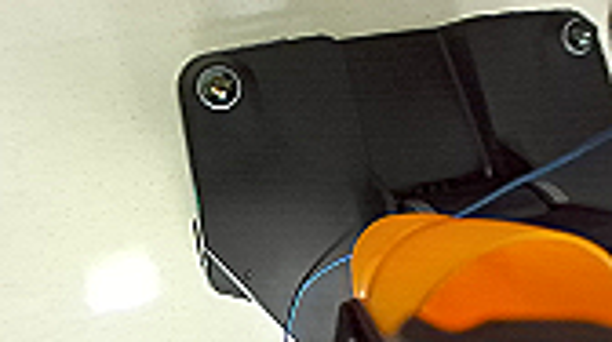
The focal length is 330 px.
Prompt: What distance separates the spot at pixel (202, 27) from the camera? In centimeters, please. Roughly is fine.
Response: I'd estimate 70 centimeters.

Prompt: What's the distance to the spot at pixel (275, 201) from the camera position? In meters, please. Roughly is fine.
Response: Roughly 0.41 meters from the viewpoint.

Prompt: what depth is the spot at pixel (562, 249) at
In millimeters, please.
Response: Approximately 198 millimeters.

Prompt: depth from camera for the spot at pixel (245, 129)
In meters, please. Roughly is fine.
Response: About 0.42 meters.

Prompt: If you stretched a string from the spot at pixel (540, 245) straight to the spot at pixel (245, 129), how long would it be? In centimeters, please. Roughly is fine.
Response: About 33 centimeters, straight-line.

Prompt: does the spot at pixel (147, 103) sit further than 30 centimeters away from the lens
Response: Yes

